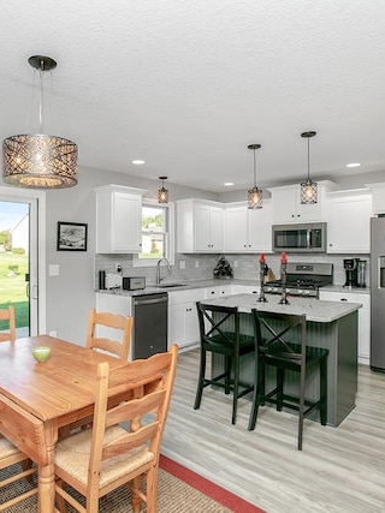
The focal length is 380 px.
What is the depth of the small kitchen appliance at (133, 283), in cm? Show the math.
Edge pixels: (121, 284), (145, 283)
True size ≈ 30.4 cm
Size in the image = √((145 - 121)² + (284 - 283)²) = 24 px
Distance from the camera = focal length · true size / size in the image = 380 · 30.4 / 24 = 481.3 cm
